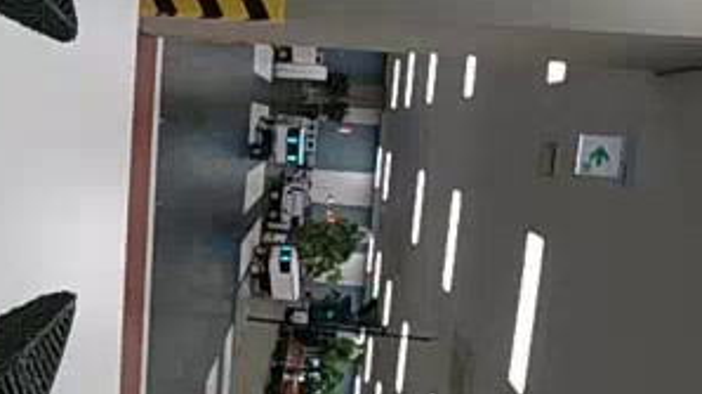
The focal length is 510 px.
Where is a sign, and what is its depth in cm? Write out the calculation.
Pixel: (599, 149)
Edges: (575, 156), (623, 156)
Apparent size = 623 − 575 = 48 px
Physical size ≈ 24.8 cm
Distance from the camera = focal length × physical size ÷ apparent size = 510 × 24.8 ÷ 48 = 263.5 cm
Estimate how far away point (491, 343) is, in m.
4.711
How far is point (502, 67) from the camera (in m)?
5.084
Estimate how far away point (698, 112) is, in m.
2.312
